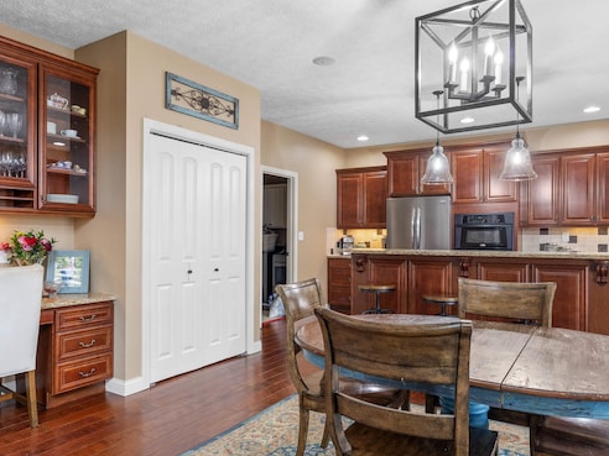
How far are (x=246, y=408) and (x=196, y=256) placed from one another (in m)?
1.41

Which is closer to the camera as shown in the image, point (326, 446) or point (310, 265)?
point (326, 446)

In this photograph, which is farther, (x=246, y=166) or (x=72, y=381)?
(x=246, y=166)

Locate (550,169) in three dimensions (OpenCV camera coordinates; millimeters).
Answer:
(3155, -746, 5836)

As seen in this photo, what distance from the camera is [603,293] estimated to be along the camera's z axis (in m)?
3.66

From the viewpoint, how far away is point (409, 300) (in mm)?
4513

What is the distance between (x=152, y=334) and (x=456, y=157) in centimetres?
481

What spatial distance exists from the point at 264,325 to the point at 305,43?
362 centimetres

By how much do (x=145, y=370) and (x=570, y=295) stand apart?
3.49m

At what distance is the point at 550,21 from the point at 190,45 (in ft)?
8.59

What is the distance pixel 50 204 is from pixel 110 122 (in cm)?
75

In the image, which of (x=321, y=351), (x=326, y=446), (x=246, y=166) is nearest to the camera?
(x=321, y=351)

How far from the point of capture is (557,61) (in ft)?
12.8

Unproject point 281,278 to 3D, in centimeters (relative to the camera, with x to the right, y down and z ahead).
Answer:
(-37, 82, 709)

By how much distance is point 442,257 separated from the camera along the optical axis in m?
4.31

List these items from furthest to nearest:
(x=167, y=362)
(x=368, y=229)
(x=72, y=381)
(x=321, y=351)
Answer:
(x=368, y=229) → (x=167, y=362) → (x=72, y=381) → (x=321, y=351)

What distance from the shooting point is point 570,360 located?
164cm

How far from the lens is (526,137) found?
6350 mm

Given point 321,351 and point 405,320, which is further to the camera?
point 405,320

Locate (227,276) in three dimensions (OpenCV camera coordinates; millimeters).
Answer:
(-733, 456, 4152)

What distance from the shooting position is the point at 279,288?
90.3 inches

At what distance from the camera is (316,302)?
8.21ft

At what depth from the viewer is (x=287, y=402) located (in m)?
3.08
